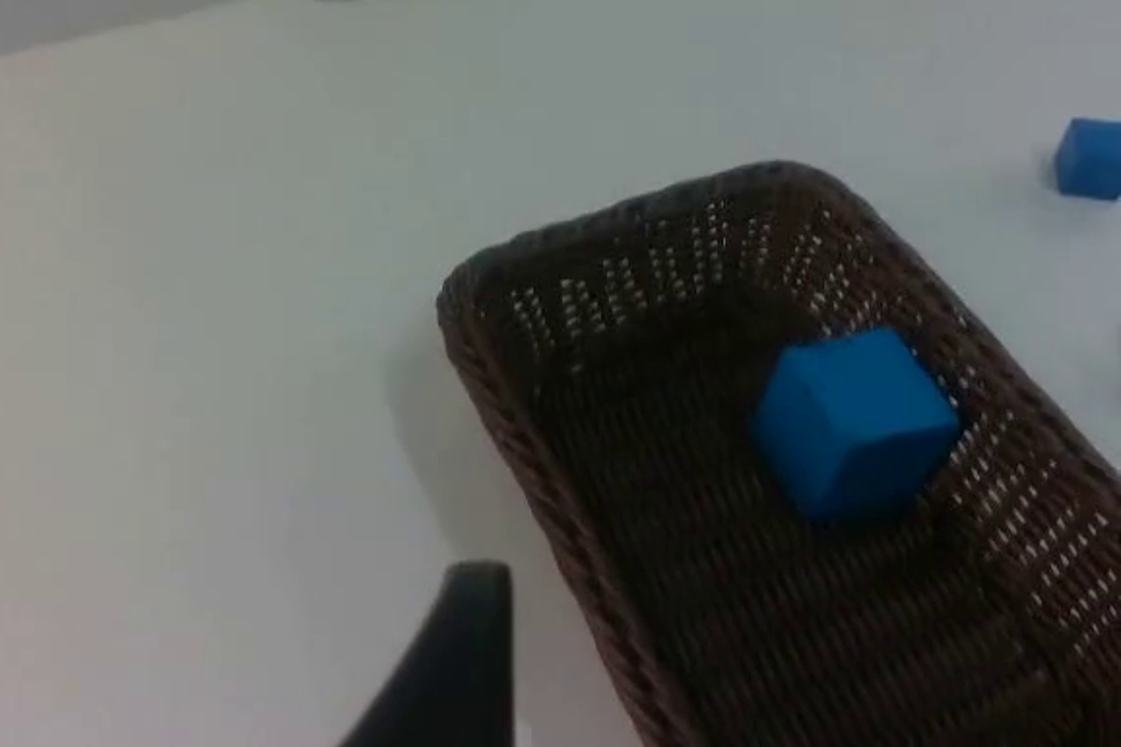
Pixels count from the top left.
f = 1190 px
the basket depth value	428 millimeters
sensor-to-blue cube distance	442 millimeters
the blue cube width across	72 millimeters
